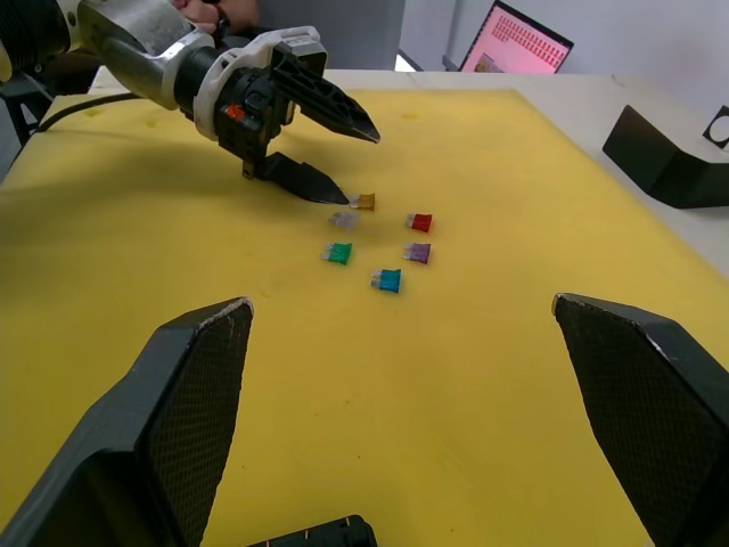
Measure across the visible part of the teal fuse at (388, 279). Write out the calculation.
Actual size ≈ 1.8 cm
Edge pixels: (373, 277), (400, 282)
Size in pixels = √((400 − 373)² + (282 − 277)²) = 27 px
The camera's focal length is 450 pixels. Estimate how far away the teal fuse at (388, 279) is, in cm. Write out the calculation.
Depth = focal length × actual size / size in pixels = 450 × 1.8 / 27 = 30.0 cm
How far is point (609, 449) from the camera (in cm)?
8.2
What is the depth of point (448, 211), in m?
0.372
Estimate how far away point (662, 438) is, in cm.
6.8
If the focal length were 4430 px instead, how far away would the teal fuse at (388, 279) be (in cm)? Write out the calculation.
Depth = focal length × actual size / size in pixels = 4430 × 1.8 / 27 = 295.3 cm
